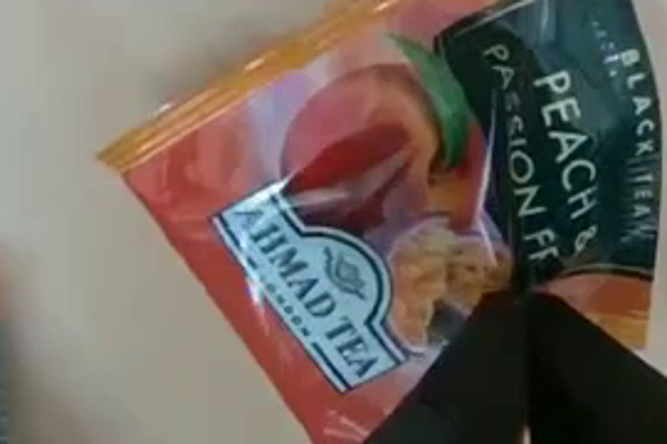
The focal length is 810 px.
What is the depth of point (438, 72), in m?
0.103
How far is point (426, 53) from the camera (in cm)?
10.3
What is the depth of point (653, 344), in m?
0.172
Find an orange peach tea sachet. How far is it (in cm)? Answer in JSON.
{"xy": [411, 168], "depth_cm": 10.7}
